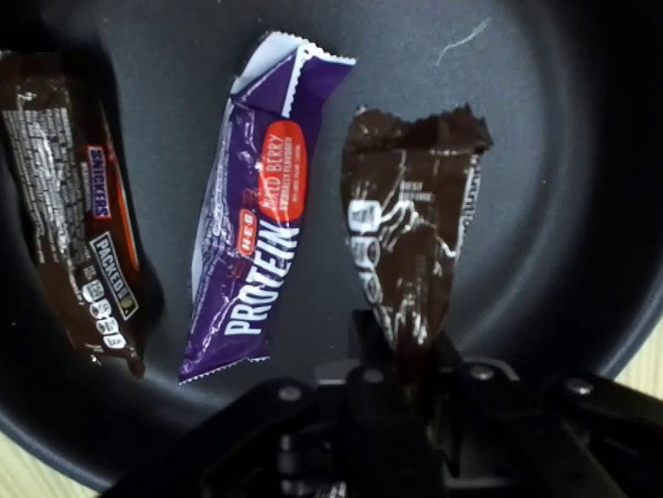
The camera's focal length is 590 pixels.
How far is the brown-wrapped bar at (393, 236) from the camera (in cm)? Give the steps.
Physical size ≈ 2.6 cm
Edge pixels: (347, 225), (460, 252)
Apparent size = sqrt((460 - 347)^2 + (252 - 225)^2) = 116 px
Distance = focal length * physical size / apparent size = 590 * 2.6 / 116 = 13.2 cm
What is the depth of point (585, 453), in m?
0.096
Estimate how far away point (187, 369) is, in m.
0.255
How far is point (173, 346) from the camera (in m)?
0.283
